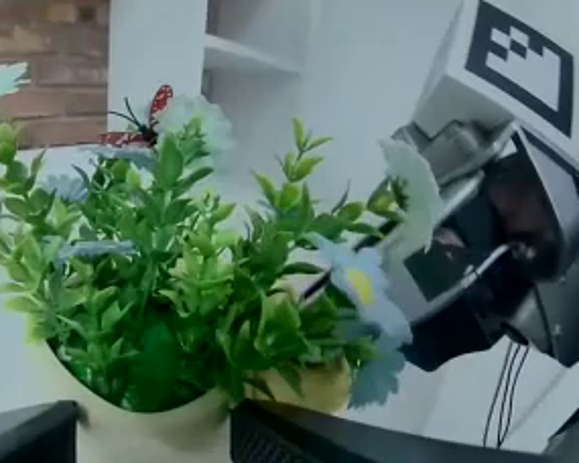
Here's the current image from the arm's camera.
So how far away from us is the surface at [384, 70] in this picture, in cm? About 54 cm from the camera.
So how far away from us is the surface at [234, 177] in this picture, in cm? About 72 cm from the camera.
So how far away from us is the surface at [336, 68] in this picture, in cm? About 57 cm from the camera.
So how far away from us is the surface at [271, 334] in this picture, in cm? About 9 cm from the camera.
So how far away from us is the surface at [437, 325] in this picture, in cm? About 17 cm from the camera.
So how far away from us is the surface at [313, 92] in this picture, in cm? About 60 cm from the camera.
